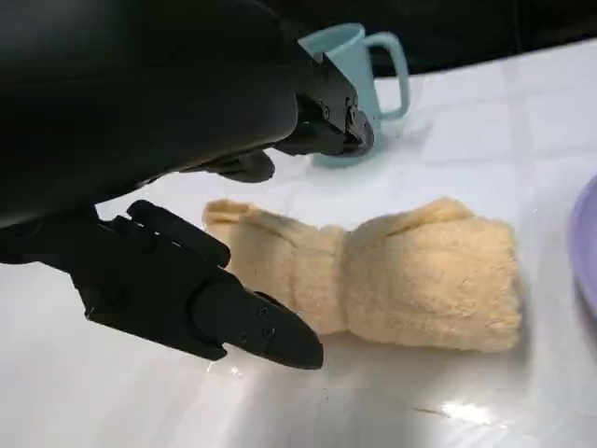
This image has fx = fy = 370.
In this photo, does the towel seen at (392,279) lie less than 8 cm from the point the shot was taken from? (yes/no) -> No
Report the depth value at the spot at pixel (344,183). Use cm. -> About 31.6 cm from the camera.
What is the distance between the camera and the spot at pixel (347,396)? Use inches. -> Estimated at 6.9 in.
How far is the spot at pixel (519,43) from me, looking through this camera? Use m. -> Around 0.648 m.
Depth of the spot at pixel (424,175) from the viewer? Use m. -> The camera is 0.282 m from the spot at pixel (424,175).
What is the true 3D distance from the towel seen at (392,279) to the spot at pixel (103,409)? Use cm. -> Roughly 20.2 cm.
